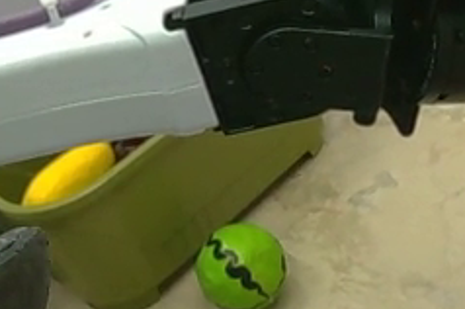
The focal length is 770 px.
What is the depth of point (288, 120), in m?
0.312
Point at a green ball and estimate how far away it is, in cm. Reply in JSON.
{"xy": [241, 264], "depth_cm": 67.3}
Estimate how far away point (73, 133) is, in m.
0.325
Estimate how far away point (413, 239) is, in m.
0.729
